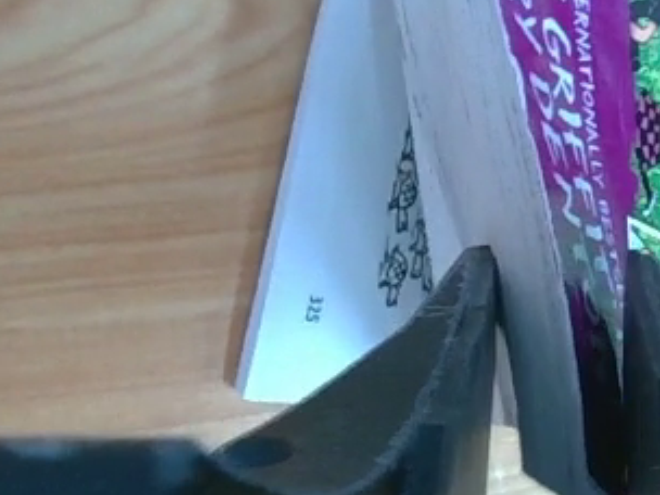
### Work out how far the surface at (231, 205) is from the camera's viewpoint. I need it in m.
Depth: 0.178 meters.

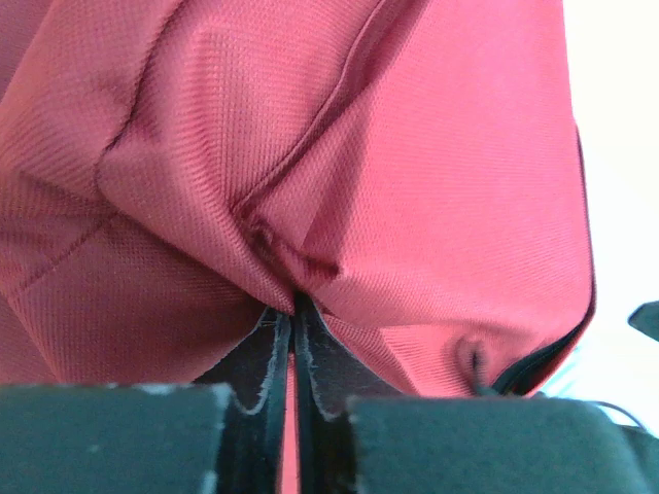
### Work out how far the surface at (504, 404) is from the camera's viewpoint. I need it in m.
Depth: 0.034 meters.

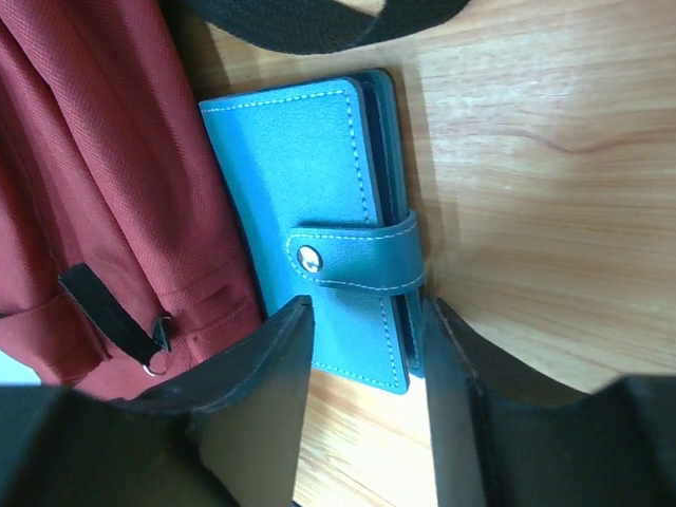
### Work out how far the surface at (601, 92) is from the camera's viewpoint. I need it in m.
Depth: 0.090 meters.

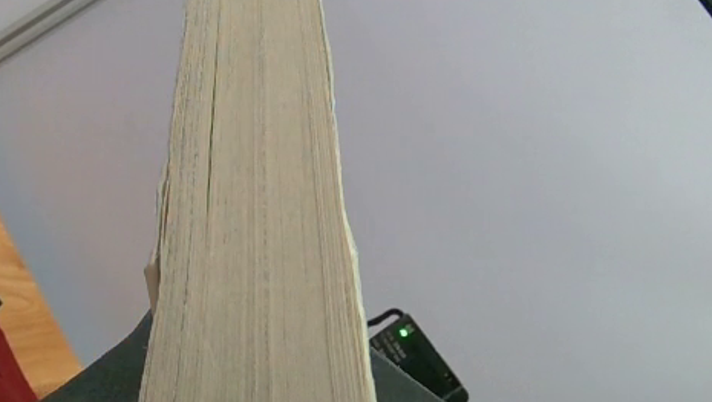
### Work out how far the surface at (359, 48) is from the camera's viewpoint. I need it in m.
Depth: 0.900 meters.

